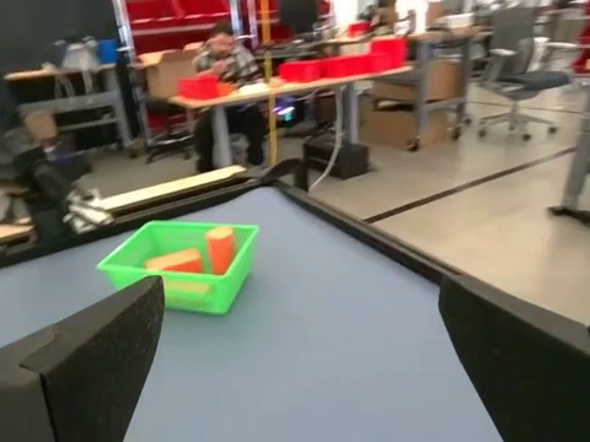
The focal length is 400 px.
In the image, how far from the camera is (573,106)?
4.519m

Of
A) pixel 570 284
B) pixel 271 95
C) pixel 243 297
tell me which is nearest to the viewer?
pixel 243 297

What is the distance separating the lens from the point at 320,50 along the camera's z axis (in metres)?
3.341

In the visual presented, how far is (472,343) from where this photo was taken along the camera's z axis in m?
0.095

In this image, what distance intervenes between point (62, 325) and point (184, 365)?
11.93 inches

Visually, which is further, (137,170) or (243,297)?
(137,170)

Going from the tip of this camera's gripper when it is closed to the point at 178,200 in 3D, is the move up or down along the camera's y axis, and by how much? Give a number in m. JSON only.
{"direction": "up", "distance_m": 0.055}

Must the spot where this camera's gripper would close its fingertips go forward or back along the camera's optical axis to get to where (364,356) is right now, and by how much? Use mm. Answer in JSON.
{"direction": "forward", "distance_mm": 239}

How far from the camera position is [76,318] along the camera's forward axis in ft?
0.241

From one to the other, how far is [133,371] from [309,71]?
2.893 metres

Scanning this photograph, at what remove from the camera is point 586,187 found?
104.61 inches

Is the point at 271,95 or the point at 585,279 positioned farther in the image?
the point at 271,95

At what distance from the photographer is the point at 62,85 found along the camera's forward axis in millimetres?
3561

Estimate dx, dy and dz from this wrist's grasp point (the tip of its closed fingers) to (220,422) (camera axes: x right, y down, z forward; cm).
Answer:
(-5.8, 13.3, 18.3)

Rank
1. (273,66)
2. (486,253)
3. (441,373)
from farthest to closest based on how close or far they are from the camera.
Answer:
(273,66) → (486,253) → (441,373)

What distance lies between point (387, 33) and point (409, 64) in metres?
0.356

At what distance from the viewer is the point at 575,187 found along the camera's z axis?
240.7 cm

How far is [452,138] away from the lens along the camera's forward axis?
153.78 inches

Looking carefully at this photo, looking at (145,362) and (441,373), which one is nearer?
(145,362)

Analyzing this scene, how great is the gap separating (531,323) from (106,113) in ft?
14.318

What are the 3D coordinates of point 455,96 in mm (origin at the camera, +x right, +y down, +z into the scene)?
(1398, -1097, 3588)

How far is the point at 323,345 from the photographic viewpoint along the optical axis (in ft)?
1.190

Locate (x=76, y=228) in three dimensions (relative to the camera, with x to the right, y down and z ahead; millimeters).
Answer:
(-332, 12, 574)

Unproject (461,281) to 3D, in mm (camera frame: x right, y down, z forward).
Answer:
(41, 15, 102)

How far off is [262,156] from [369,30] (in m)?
1.468

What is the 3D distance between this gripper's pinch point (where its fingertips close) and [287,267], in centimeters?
37.9

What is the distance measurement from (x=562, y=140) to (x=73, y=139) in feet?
14.843
